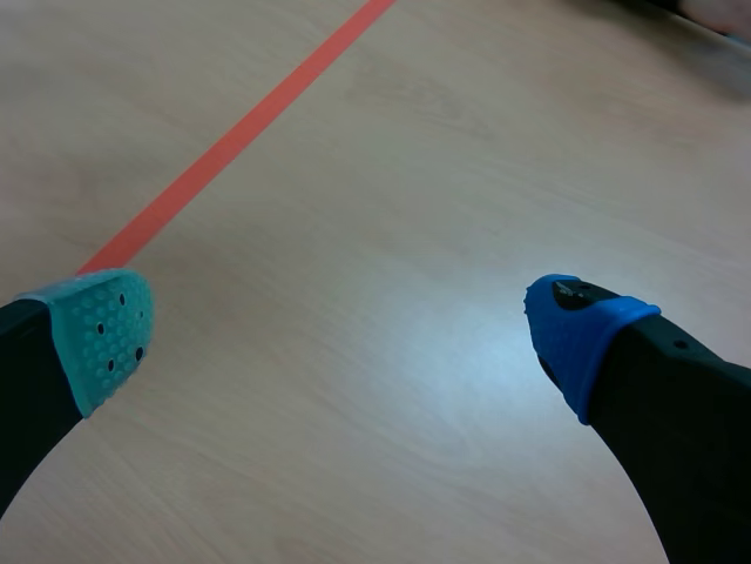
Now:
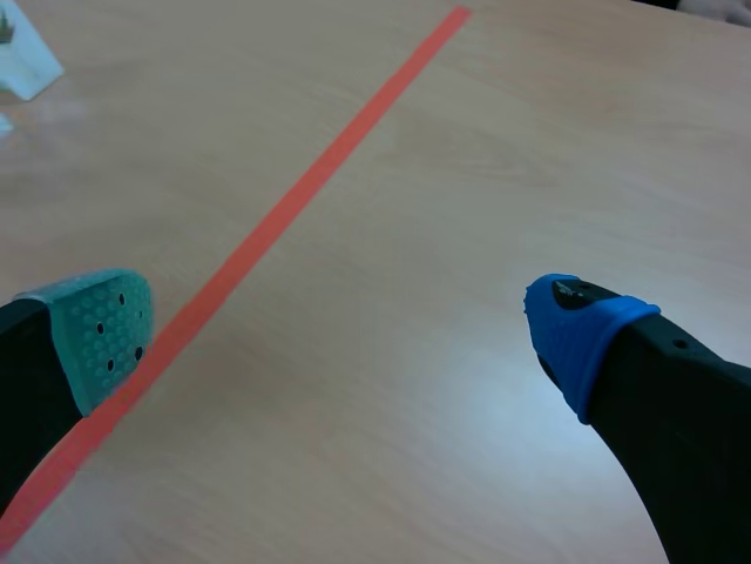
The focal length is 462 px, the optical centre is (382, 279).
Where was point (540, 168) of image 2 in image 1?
[485, 122]
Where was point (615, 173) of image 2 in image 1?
[550, 135]
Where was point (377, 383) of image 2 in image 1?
[320, 300]
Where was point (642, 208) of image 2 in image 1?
[568, 169]
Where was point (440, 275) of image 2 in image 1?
[385, 209]
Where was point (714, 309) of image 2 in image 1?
[613, 261]
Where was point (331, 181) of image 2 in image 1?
[289, 110]
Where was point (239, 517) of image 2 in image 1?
[187, 407]
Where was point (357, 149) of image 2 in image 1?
[316, 82]
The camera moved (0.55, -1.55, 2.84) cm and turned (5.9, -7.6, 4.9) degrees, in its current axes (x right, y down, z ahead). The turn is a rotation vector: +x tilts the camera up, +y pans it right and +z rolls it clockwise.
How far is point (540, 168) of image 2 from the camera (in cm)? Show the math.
In image 1: (485, 122)
Lens distortion: small
Without the rotation = (485, 122) rotated by (-5.9, 7.6, -4.9) degrees = (535, 158)
Disparity in y = 158 − 168 = -10 px
Pixels from centre = 158 − 279 = -121 px
Depth = (focal length × move down − pixels from centre × move ahead) / disparity = (462 × (-1.55) − (-121) × 2.84) / (-10) = (-716.1 − (-343.64)) / (-10) = -372.46 / (-10) = 37.2 cm
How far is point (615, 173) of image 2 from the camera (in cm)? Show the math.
In image 1: (550, 135)
Lens distortion: small
Without the rotation = (550, 135) rotated by (-5.9, 7.6, -4.9) degrees = (606, 162)
Disparity in y = 162 − 173 = -11 px
Pixels from centre = 162 − 279 = -117 px
Depth = (focal length × move down − pixels from centre × move ahead) / disparity = (462 × (-1.55) − (-117) × 2.84) / (-11) = (-716.1 − (-332.28)) / (-11) = -383.82 / (-11) = 34.9 cm
